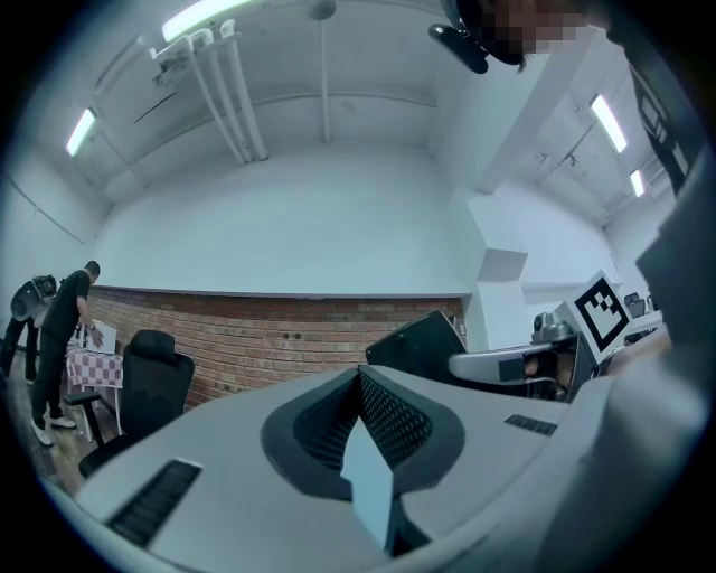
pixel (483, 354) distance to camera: 13 centimetres
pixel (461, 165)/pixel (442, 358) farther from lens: pixel (461, 165)
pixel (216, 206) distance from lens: 105 centimetres
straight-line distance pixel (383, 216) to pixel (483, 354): 107 centimetres
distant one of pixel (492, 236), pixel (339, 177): pixel (339, 177)
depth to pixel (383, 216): 107 centimetres
